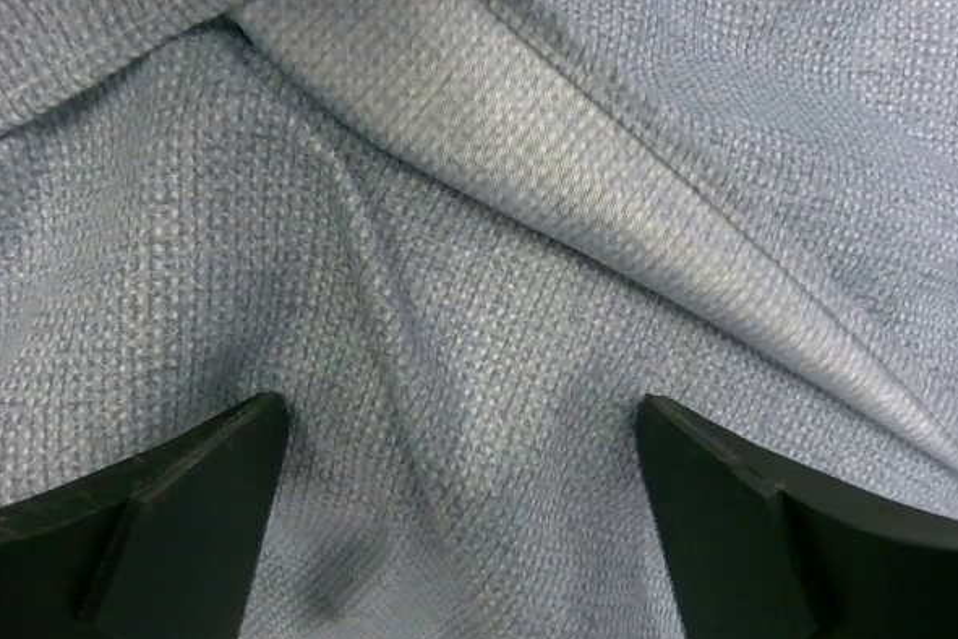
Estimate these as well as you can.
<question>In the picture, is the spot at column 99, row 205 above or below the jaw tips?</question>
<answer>The spot at column 99, row 205 appears above the jaw tips in the picture.</answer>
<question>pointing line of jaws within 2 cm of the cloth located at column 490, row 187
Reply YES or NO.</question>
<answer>NO</answer>
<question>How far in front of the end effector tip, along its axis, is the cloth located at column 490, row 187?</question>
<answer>2.4 cm in the pointing direction.</answer>
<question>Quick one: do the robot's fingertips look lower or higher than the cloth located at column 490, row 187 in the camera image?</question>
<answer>In the camera image, the robot's fingertips appear lower than the cloth located at column 490, row 187.</answer>
